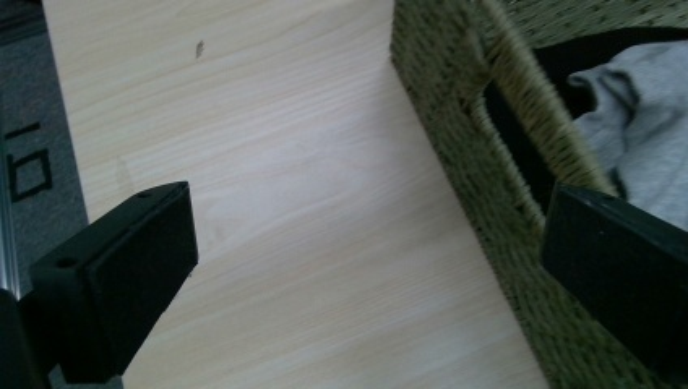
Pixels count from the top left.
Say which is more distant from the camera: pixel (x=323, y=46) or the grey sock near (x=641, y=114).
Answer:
pixel (x=323, y=46)
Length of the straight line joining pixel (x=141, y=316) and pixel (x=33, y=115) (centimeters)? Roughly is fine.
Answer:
128 centimeters
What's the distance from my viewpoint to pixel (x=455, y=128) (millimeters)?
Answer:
201 millimeters
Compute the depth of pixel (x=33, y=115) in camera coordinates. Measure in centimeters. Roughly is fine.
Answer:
100 centimeters
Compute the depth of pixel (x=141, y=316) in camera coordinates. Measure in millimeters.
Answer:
69 millimeters
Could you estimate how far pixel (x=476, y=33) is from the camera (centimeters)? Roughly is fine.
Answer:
15 centimeters
